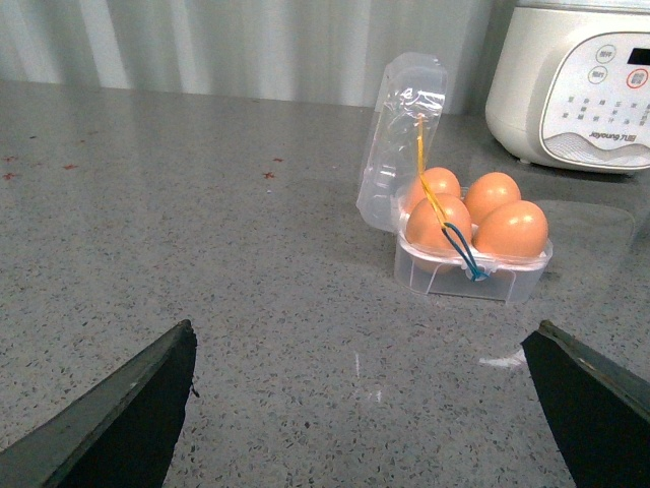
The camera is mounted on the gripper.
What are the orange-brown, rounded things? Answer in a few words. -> Brown eggs, by the look of them
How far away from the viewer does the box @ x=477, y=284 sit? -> 261 mm
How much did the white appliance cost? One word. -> Unknown
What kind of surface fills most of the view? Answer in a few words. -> A speckled grey tabletop or countertop
